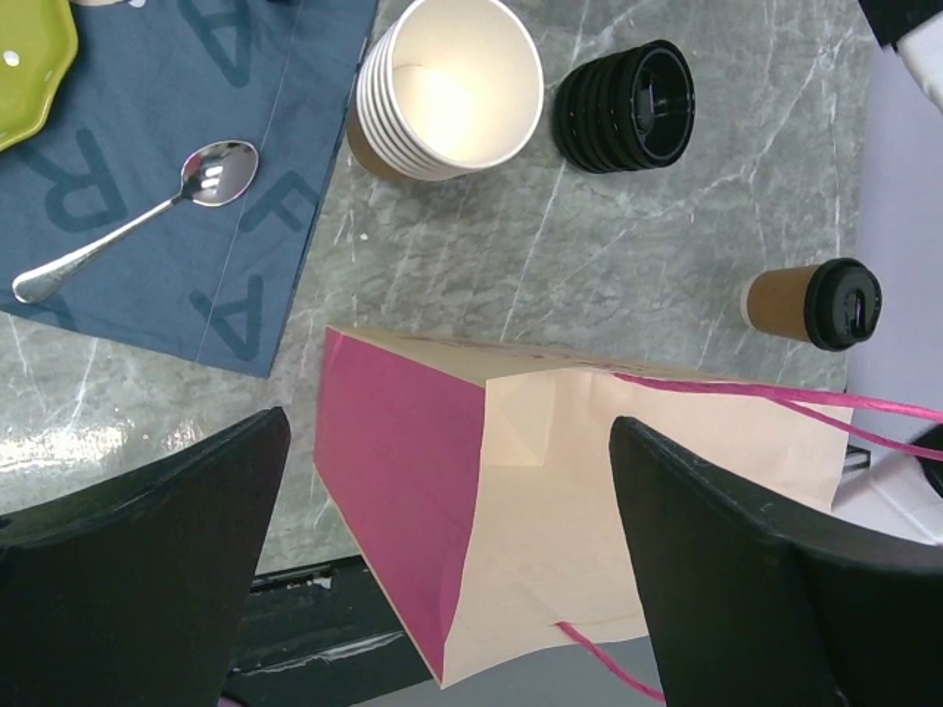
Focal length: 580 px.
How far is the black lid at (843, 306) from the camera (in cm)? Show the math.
Real size ≈ 8.3 cm
Edge pixels: (843, 259), (843, 349)
Size in the image = 349 - 259 = 90 px
Distance = focal length * real size / size in the image = 580 * 8.3 / 90 = 53.5 cm
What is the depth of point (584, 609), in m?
0.222
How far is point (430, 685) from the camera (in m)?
0.510
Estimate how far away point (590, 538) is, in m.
0.218
